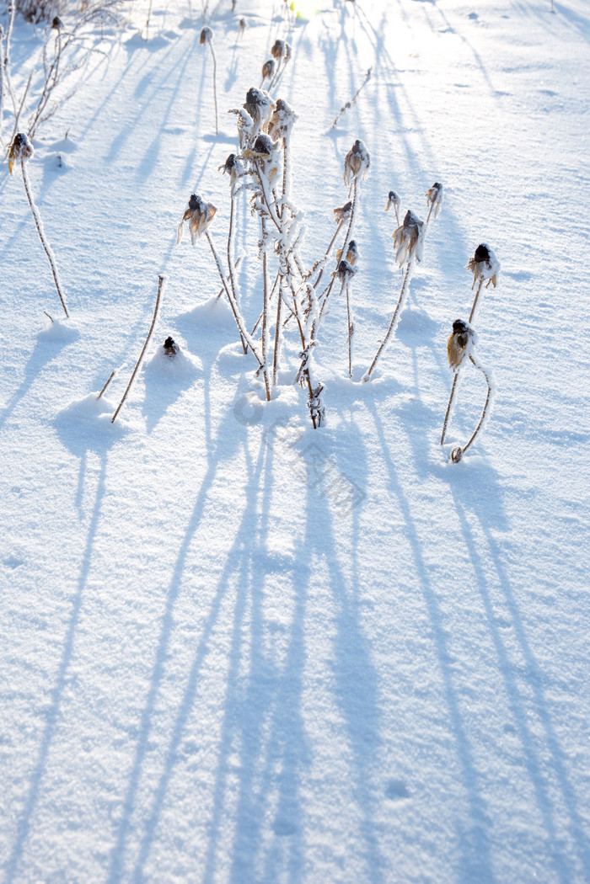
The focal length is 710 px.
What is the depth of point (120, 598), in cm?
60.1
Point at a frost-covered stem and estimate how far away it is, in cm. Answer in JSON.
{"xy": [265, 314], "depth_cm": 76.2}
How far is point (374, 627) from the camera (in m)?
0.593
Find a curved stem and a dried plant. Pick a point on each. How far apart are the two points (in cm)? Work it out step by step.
Curved stem: at (41, 234), depth ~ 81.1 cm
Dried plant: at (22, 157), depth ~ 78.4 cm
Offset across the image ~ 7.9 cm
Depth offset = 81.1 - 78.4 = 2.7 cm
Distance = sqrt(offset across the image**2 + depth offset**2) = sqrt(7.9**2 + 2.7**2) = 8.3 cm
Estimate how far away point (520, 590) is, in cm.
62.9
